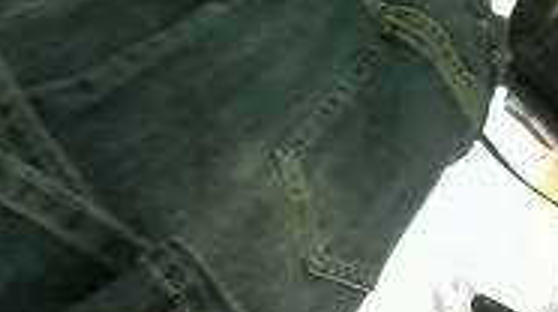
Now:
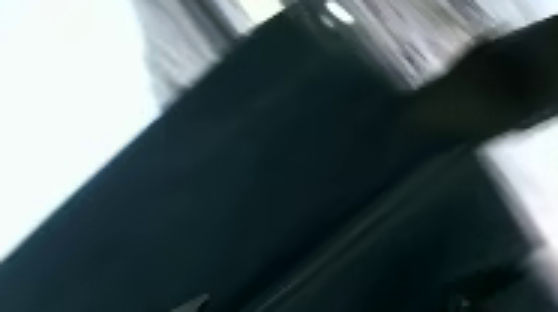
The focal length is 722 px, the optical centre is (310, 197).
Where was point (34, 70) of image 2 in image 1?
out of view
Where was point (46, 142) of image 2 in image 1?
out of view
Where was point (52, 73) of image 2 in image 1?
out of view
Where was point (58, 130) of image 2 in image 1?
out of view
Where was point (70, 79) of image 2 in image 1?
out of view
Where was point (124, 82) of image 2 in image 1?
out of view
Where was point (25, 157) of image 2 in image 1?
out of view
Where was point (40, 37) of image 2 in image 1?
out of view
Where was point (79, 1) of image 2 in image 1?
out of view
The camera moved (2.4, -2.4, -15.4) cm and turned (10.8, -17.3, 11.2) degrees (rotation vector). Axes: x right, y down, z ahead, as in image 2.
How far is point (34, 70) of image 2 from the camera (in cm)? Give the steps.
Match in image 1: out of view, so can't triangulate
Estimated depth ≈ 54.6 cm
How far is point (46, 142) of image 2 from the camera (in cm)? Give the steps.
Match in image 1: out of view, so can't triangulate
Estimated depth ≈ 52.0 cm
